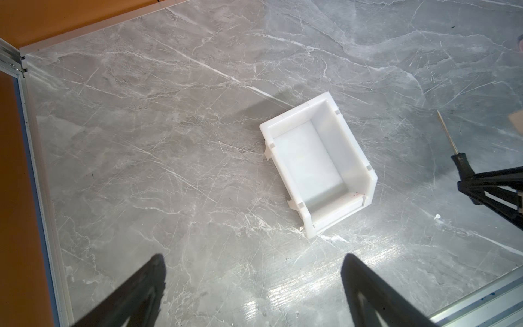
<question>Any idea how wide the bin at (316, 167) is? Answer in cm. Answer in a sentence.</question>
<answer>The true width of the bin at (316, 167) is 12.4 cm.</answer>
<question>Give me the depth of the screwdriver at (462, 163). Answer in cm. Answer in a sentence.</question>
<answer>Measured from the camera, the screwdriver at (462, 163) is 28.2 cm away.</answer>
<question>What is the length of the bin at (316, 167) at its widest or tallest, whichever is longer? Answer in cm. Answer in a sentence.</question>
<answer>The real-world length of the bin at (316, 167) comes to approximately 18.4 cm.</answer>
